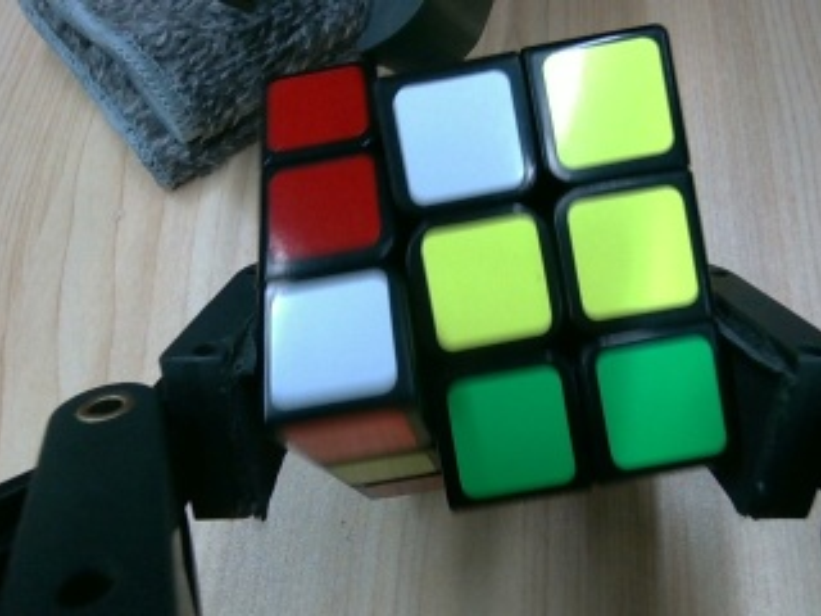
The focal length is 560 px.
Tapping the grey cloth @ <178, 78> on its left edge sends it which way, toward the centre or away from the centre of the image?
toward the centre
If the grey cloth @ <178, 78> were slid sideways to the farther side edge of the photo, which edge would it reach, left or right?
right
